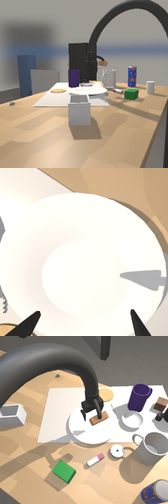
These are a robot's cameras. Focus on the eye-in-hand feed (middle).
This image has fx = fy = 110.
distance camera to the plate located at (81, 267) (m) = 0.158
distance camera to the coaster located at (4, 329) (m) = 0.206
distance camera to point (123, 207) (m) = 0.122
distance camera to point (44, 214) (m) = 0.142
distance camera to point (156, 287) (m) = 0.131
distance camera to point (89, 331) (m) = 0.169
